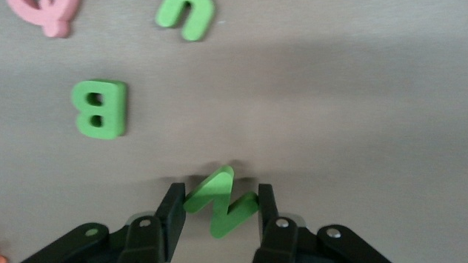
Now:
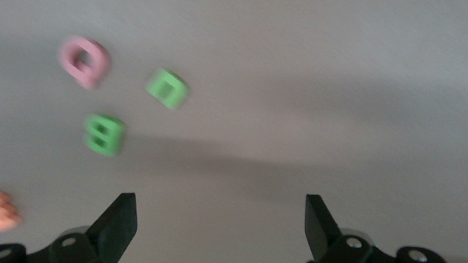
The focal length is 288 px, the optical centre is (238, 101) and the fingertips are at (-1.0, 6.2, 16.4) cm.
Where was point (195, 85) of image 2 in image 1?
out of view
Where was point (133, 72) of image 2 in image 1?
out of view
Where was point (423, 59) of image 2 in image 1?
out of view
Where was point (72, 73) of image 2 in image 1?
[26, 16]
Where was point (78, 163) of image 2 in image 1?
[71, 161]
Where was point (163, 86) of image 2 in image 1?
[180, 7]
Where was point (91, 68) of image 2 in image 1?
[55, 2]
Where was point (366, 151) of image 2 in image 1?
out of view
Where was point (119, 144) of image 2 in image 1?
[123, 116]
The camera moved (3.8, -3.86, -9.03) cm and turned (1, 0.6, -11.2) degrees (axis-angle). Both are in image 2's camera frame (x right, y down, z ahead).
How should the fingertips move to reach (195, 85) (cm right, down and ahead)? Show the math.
Match in image 1: out of view, so can't triangulate
Estimated depth ≈ 24.0 cm
Right of the camera = (x - centre x) × depth / focal length = (195 - 238) × 24.0 / 288 = -3.6 cm
Down from the camera = (y - centre y) × depth / focal length = (85 - 101) × 24.0 / 288 = -1.3 cm
Offset = (right, down, depth) - fingertips = (-3.6, -1.3, 24.0) - (-1.0, 6.2, 16.4) = (-2.6, -7.5, 7.6) cm
Between the fingers? no
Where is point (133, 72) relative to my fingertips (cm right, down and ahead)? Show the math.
Match in image 1: out of view, so can't triangulate
Estimated depth ≈ 24.0 cm
Right of the camera = (x - centre x) × depth / focal length = (133 - 238) × 24.0 / 288 = -8.8 cm
Down from the camera = (y - centre y) × depth / focal length = (72 - 101) × 24.0 / 288 = -2.4 cm
Offset = (right, down, depth) - fingertips = (-8.8, -2.4, 24.0) - (-1.0, 6.2, 16.4) = (-7.8, -8.6, 7.6) cm
Between the fingers? no
